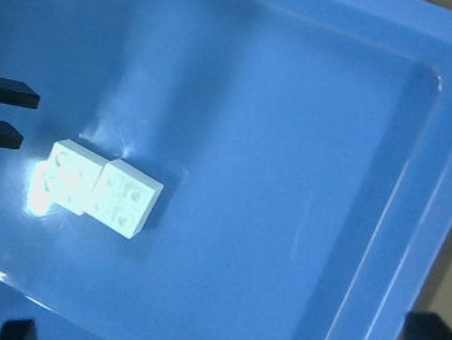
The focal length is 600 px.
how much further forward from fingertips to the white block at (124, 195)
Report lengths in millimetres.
Around 173 mm
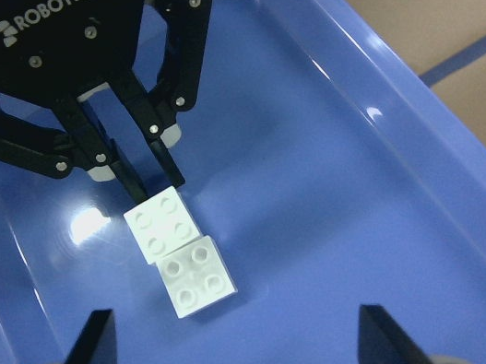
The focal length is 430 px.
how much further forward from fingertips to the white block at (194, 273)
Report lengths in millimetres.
Around 58 mm
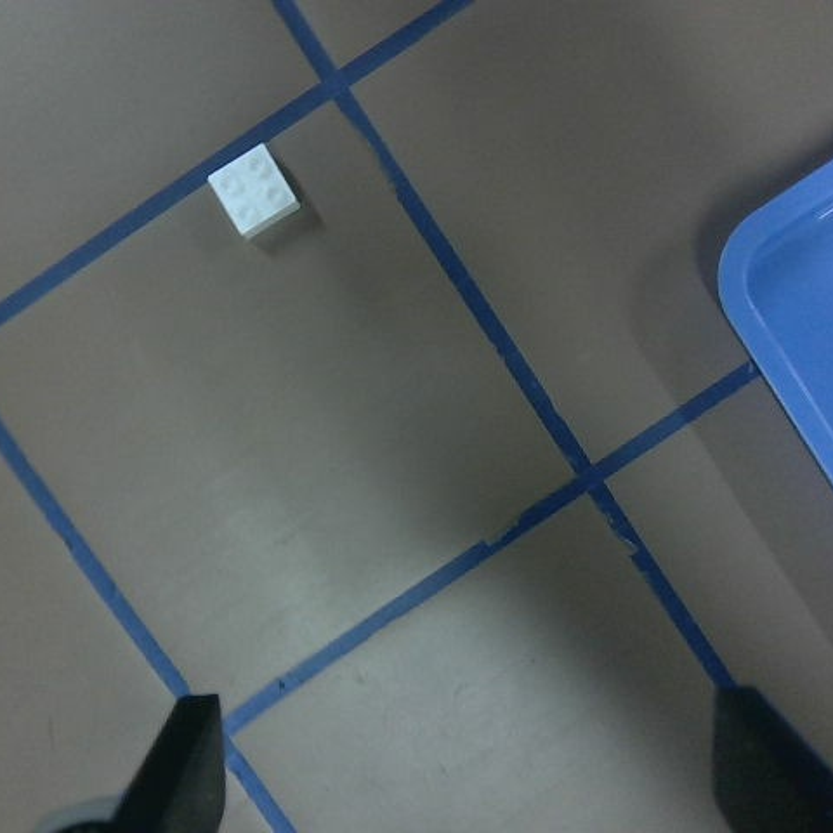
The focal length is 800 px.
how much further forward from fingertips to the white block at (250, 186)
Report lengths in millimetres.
Around 239 mm
